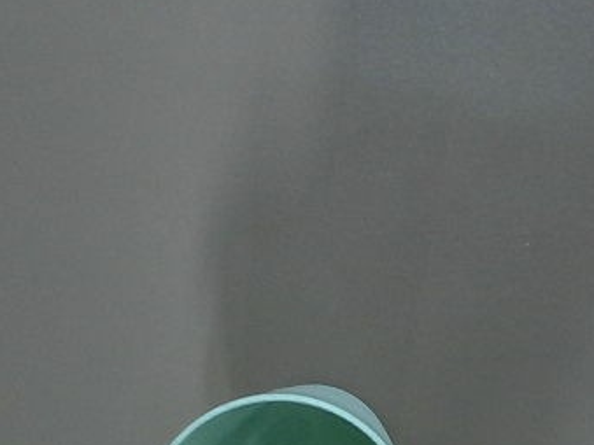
[INFO] point column 116, row 337 depth estimate: 32 cm
[INFO] measured distance point column 538, row 403 to point column 353, row 381: 7 cm
[INFO] point column 353, row 381 distance from lens: 30 cm
[INFO] point column 526, row 21 distance from lens: 30 cm
[INFO] lens-to-point column 260, row 23 distance: 31 cm
[INFO] distance camera to point column 300, row 181: 31 cm
[INFO] point column 270, row 9 camera distance: 31 cm
